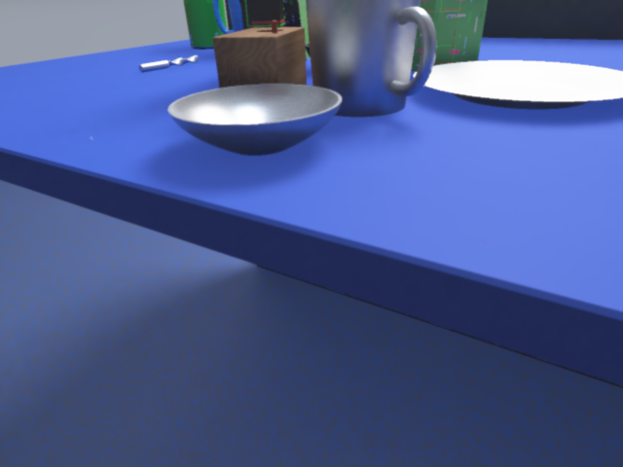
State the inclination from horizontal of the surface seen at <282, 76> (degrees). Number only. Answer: 90
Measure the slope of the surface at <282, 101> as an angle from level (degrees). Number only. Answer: 45
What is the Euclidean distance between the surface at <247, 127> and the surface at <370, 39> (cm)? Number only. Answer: 14.3
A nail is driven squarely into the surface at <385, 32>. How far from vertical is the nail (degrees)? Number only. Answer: 87
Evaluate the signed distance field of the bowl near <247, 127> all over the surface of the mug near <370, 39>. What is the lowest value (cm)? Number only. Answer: 3.3
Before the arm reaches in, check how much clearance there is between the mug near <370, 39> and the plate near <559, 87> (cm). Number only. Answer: 1.5
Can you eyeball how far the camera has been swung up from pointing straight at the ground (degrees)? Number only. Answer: 60
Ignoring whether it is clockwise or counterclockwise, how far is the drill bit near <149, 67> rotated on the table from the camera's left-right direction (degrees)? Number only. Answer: 51
